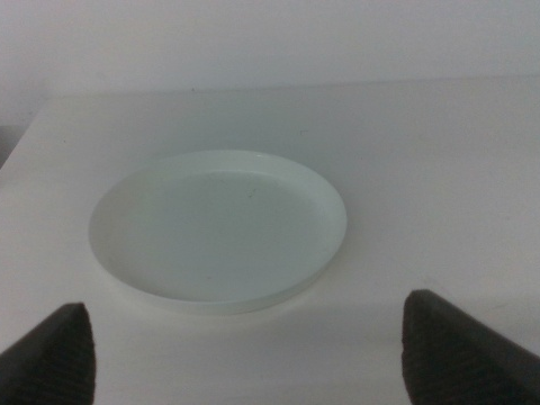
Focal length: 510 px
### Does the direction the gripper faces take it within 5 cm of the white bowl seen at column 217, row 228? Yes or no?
no

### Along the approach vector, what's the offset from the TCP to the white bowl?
25.6 cm

